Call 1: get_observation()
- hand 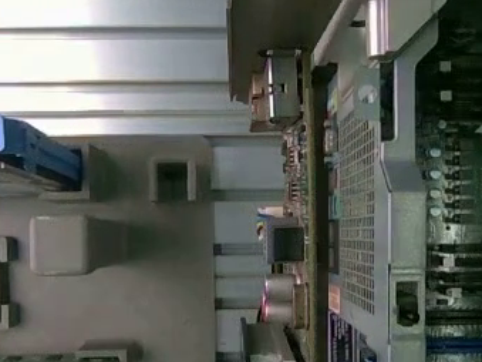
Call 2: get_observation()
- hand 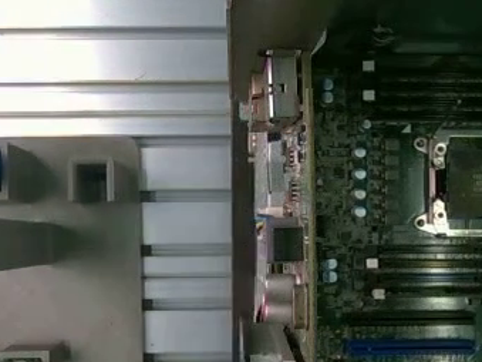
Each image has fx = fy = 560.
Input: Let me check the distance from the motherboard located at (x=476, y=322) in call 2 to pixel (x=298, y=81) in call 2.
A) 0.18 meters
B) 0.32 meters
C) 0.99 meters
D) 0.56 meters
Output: B)
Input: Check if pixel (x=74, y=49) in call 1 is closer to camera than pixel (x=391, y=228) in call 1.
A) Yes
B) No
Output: B)
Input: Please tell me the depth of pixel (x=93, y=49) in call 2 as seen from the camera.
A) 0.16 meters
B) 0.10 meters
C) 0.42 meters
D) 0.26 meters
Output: C)
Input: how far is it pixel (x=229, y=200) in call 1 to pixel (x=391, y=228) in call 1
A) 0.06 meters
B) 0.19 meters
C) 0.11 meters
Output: B)
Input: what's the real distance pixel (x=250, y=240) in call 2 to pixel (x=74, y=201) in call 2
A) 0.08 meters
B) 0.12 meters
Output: B)
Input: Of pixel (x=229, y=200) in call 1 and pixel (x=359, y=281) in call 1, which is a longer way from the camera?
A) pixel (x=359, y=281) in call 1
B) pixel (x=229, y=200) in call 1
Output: B)
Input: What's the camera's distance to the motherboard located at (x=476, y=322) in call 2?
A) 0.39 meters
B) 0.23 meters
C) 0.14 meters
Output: A)
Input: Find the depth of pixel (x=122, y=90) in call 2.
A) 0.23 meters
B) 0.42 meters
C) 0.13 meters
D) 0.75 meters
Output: B)
